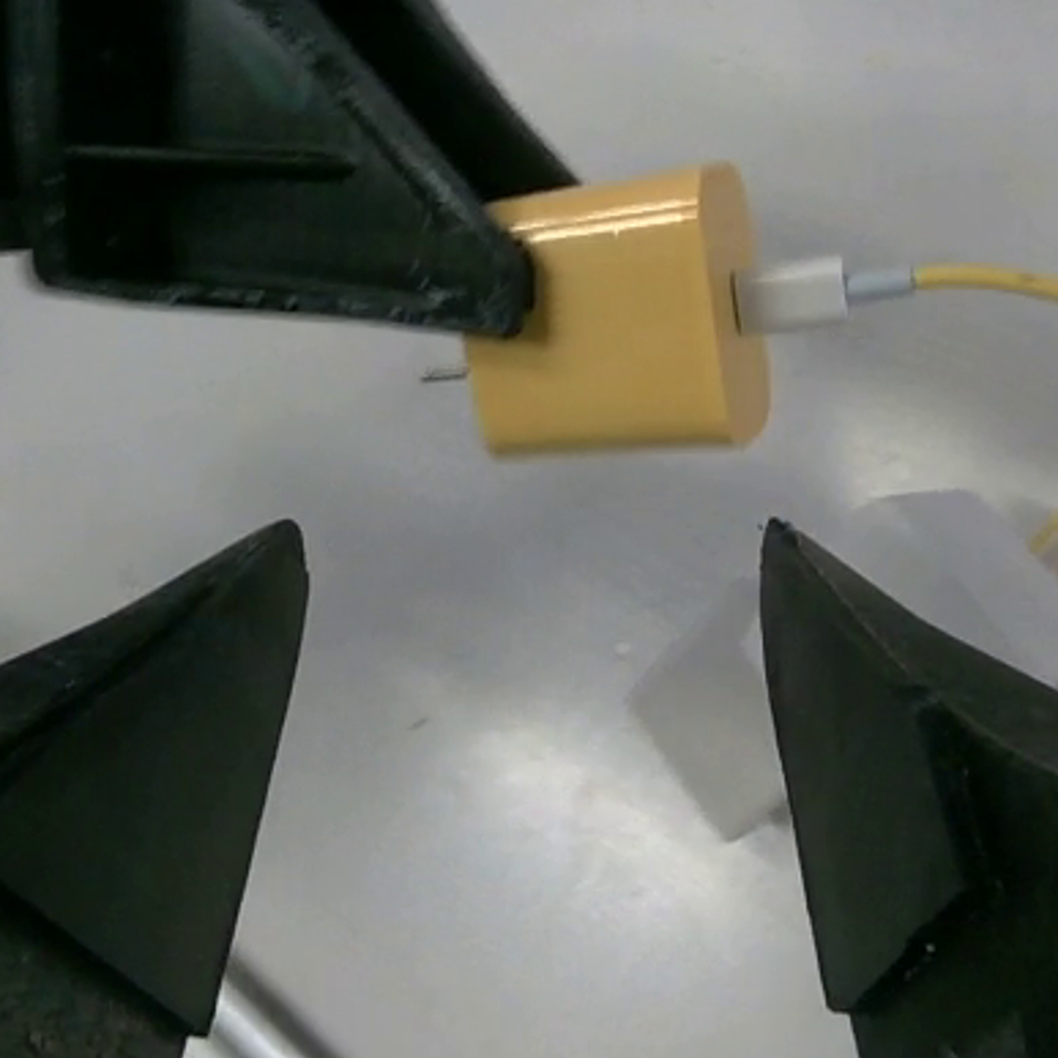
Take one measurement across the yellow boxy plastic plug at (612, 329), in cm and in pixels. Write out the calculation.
Physical size ≈ 3.8 cm
Edge pixels: (594, 188), (628, 445)
Apparent size = sqrt((628 - 594)^2 + (445 - 188)^2) = 259 px
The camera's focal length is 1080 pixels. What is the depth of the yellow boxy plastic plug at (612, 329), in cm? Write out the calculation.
Depth = focal length * physical size / apparent size = 1080 * 3.8 / 259 = 15.8 cm
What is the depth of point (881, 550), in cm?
26.2
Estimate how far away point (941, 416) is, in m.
0.345
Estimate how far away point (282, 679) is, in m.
0.141
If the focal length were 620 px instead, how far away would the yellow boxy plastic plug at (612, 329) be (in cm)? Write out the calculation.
Depth = focal length * physical size / apparent size = 620 * 3.8 / 259 = 9.1 cm
